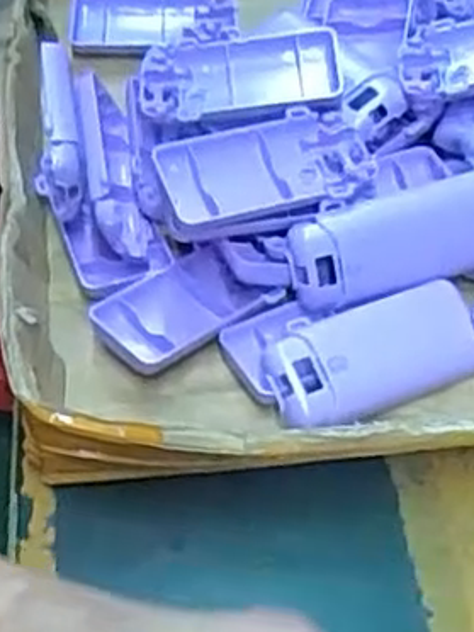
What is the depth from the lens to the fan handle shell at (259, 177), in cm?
43.3
